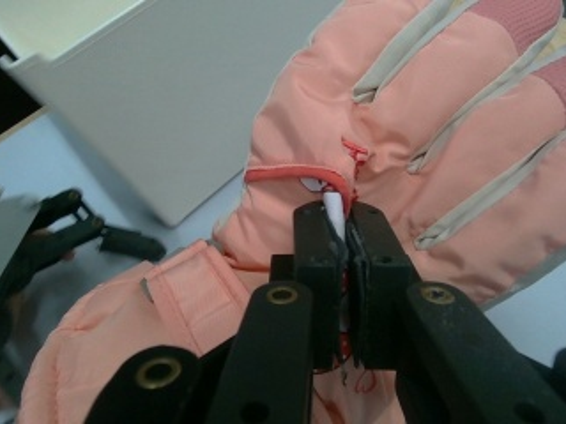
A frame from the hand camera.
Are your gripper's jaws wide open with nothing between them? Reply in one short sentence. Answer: No, they are closed on part of a pink glove.
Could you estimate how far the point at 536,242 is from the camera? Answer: 9.0 centimetres
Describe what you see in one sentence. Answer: A black gripper is closed on a padded pink glove with grey trim, next to a white container on a pale surface.
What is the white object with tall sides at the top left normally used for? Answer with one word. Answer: Storage
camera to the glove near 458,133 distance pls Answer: 10.2 centimetres
